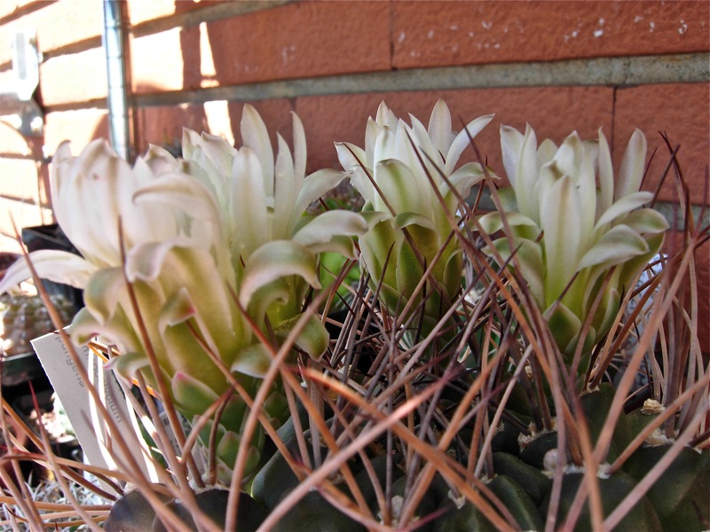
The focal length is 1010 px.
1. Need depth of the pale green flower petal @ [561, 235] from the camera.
Around 24.3 cm.
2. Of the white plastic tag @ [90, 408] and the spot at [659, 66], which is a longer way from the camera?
The spot at [659, 66].
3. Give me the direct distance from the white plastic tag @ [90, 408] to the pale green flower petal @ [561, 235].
Around 14.8 cm.
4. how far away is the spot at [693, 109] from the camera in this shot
Around 40.5 cm.
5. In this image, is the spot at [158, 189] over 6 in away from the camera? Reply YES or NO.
YES.
